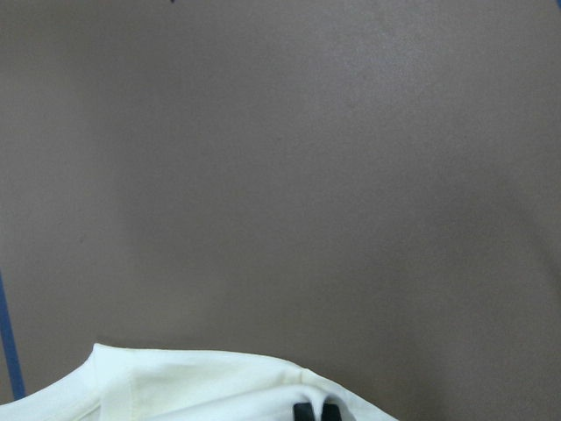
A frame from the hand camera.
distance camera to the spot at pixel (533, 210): 21.6 centimeters.
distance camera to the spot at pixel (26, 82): 30.2 centimeters.
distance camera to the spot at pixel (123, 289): 26.6 centimeters.
